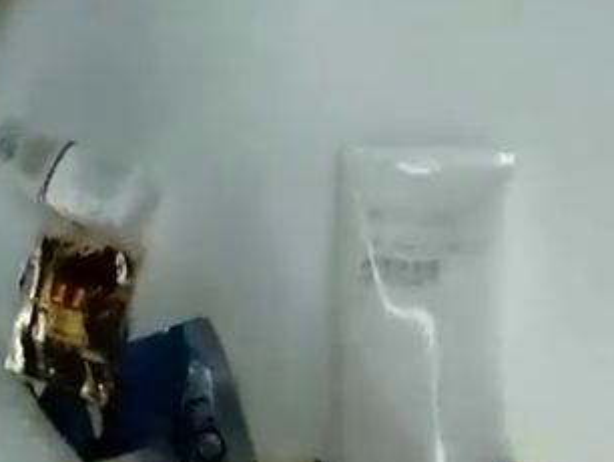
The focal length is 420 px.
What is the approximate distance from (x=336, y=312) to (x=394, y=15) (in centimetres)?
12.9

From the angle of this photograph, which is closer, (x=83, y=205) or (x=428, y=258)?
(x=428, y=258)

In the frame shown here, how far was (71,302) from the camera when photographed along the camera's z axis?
0.510 ft

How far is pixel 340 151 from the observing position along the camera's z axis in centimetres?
15.0

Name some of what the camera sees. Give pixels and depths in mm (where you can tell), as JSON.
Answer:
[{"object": "gold sachet", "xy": [77, 294], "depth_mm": 156}, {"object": "small clear bottle", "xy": [57, 173]}, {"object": "blue box", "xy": [197, 414], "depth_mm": 131}]

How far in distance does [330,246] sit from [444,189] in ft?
0.14

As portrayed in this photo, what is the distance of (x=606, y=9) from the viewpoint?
0.477 ft

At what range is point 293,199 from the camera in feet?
0.49

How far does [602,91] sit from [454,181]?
0.261 feet

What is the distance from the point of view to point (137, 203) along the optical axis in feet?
0.54

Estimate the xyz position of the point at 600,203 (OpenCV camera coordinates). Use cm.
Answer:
(9.9, -1.2, 11.9)

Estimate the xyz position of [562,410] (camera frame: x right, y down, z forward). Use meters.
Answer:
(0.076, 0.055, 0.103)

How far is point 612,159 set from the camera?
12.3 cm

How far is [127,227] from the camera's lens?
0.535 feet

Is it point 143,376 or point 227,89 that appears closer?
point 143,376

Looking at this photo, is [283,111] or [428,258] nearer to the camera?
[428,258]

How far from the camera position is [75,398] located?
0.476ft

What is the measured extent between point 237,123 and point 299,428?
0.379 feet
